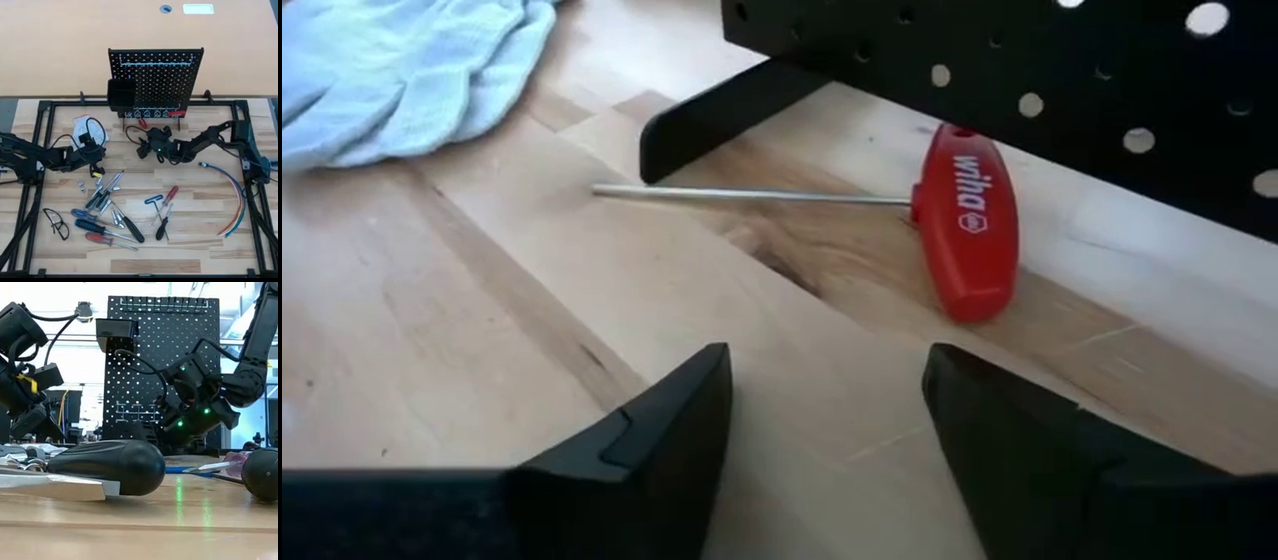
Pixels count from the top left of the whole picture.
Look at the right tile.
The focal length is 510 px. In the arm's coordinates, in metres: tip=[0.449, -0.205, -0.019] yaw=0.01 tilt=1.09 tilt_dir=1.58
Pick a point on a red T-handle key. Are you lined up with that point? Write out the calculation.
Red T-handle key: pixel (966, 226)
Where the gripper would land, going straight down: (834, 367)
Offset right in the image ≈ 0.029 m
Offset up in the image ≈ 0.024 m
Image right, in the arm's axes = (cos(yaw), sin(yaw)) = (cos(0.01), sin(0.01)) = (1.000, 0.010)
Image up, in the arm's axes = (-sin(yaw), cos(yaw)) = (-0.010, 1.000)
Move = offset right * image right + offset up * image up = 0.029 * (1.000, 0.010) + 0.024 * (-0.010, 1.000) = (0.029, 0.024) m
Target = tip + move = (0.449, -0.205) + (0.029, 0.024) = (0.478, -0.181) m
Distance to move = sqrt(0.029^2 + 0.024^2) = 0.038 m
Lined up (within 0.02 m)? 0.038 >= 0.02, so no
